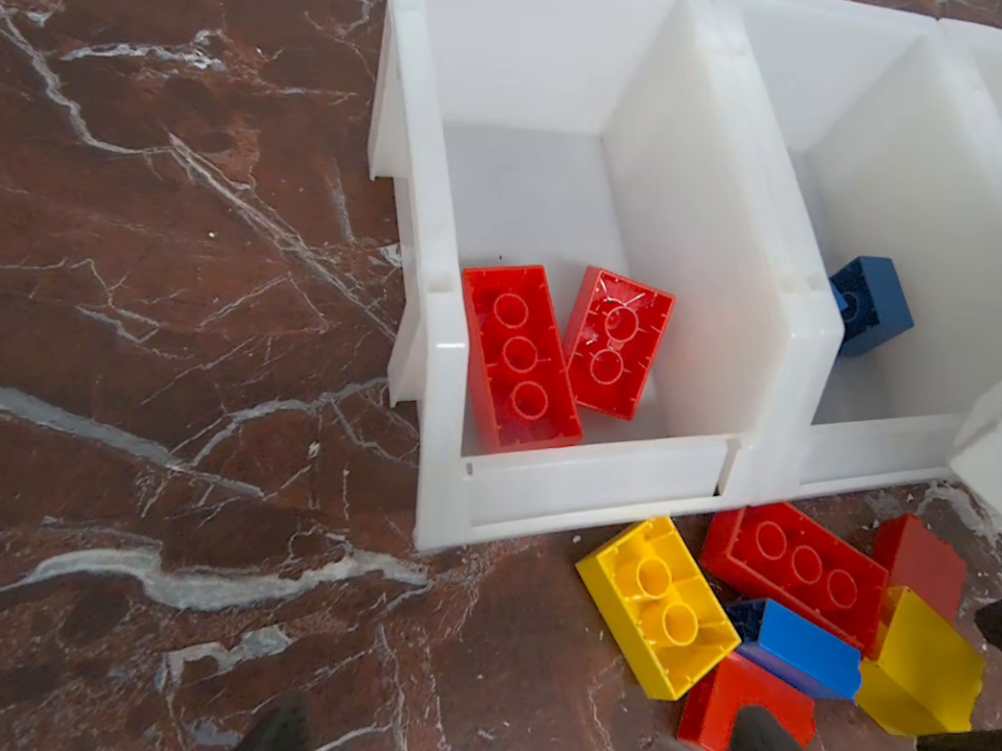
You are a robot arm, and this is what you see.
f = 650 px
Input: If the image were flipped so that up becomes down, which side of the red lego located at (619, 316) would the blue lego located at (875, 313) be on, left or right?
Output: right
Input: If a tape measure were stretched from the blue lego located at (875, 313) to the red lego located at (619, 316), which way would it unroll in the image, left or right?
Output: left
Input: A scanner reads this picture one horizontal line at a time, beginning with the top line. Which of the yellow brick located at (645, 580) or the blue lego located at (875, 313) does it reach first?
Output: the blue lego
